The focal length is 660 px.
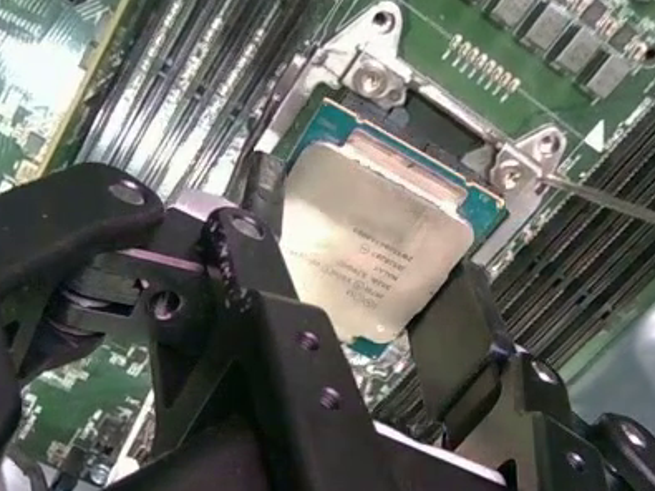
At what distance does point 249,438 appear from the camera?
0.08m

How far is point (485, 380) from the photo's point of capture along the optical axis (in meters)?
0.13

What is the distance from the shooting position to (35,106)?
175 mm

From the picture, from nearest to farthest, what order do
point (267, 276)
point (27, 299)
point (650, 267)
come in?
1. point (27, 299)
2. point (267, 276)
3. point (650, 267)

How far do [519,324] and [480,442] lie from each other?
0.319 feet

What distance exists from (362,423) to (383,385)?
14.1 cm

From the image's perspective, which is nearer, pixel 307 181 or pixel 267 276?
pixel 267 276

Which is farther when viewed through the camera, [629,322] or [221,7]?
[629,322]

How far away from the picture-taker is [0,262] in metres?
0.08

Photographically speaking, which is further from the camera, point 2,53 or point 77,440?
point 77,440

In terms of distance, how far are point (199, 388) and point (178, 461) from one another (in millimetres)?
28

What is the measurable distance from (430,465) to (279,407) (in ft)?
0.09

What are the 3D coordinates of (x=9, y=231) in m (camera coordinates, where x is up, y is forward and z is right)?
(0.002, 0.086, -0.042)

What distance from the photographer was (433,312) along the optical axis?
0.15 m

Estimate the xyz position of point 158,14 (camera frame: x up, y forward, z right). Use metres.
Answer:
(0.057, 0.163, -0.042)

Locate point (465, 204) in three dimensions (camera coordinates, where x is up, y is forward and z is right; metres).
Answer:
(0.009, 0.147, 0.030)

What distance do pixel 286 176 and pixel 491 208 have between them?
0.05 m

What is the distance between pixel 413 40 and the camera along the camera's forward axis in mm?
168

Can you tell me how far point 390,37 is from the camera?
0.546ft

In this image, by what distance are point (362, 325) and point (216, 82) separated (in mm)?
73

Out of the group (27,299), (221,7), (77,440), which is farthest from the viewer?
(77,440)

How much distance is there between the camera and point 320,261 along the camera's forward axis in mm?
150

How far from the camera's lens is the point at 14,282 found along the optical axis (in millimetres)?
79
